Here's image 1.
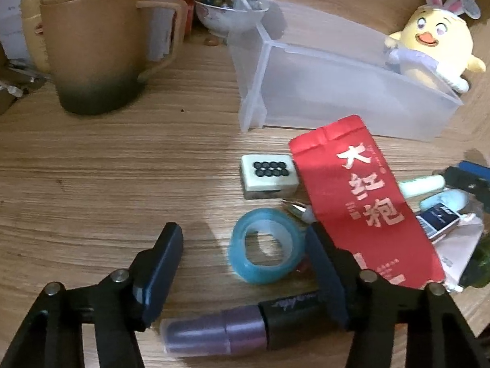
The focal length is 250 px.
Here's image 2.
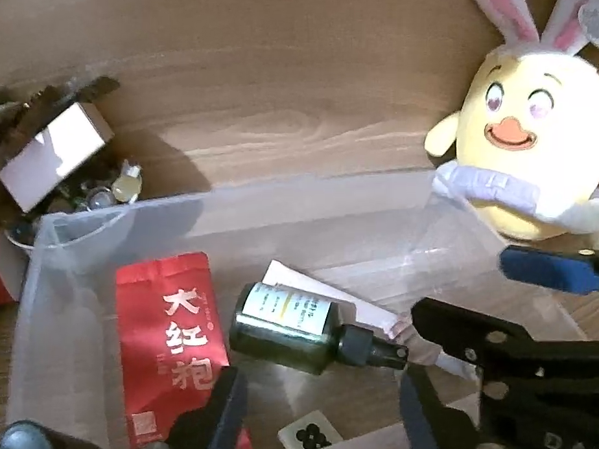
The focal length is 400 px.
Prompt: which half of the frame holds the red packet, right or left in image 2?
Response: left

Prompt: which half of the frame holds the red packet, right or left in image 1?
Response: right

